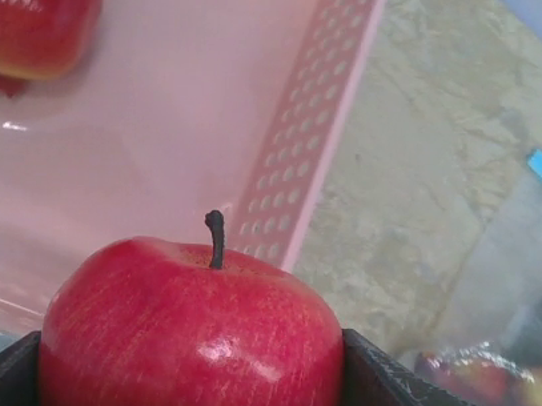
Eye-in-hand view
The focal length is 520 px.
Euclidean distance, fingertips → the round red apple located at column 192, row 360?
About 46 mm.
